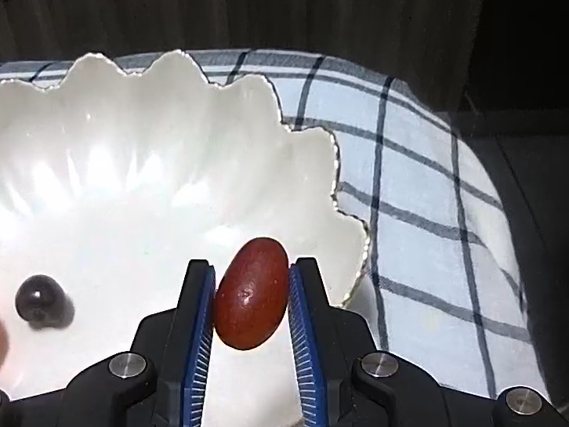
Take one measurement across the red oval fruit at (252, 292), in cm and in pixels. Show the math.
Actual size ≈ 2.9 cm
Edge pixels: (236, 350), (268, 237)
Apparent size = √((268 - 236)² + (350 - 237)²) = 117 px
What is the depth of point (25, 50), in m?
0.844
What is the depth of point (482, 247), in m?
0.251
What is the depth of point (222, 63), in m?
0.409
